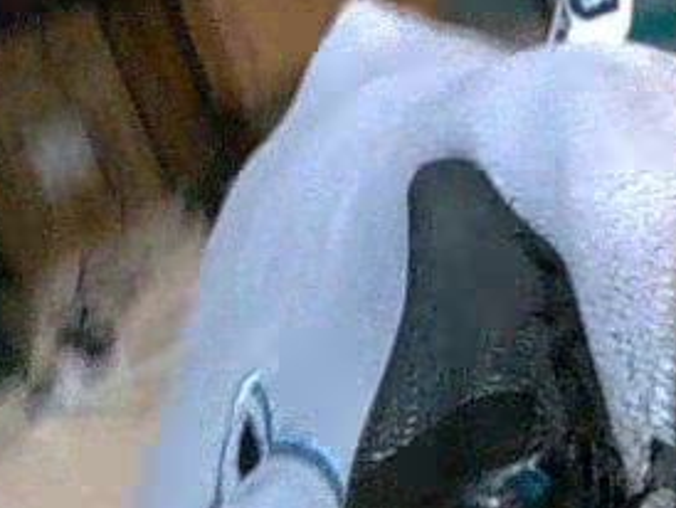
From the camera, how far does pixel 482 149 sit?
8.6 centimetres

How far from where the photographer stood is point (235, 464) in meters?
0.148

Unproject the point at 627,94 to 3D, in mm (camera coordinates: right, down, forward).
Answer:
(23, -13, 77)

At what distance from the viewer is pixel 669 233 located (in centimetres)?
6.7

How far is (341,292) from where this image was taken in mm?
126

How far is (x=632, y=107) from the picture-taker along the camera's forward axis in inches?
2.98

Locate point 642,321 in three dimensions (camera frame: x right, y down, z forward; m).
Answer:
(0.020, 0.005, 0.065)

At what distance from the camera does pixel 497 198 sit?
0.078 m

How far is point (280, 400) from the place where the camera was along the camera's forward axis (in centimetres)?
13.9

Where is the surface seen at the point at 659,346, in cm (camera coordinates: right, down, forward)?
(2.1, 0.6, 6.4)

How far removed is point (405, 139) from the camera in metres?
0.112

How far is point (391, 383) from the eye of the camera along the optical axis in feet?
0.225
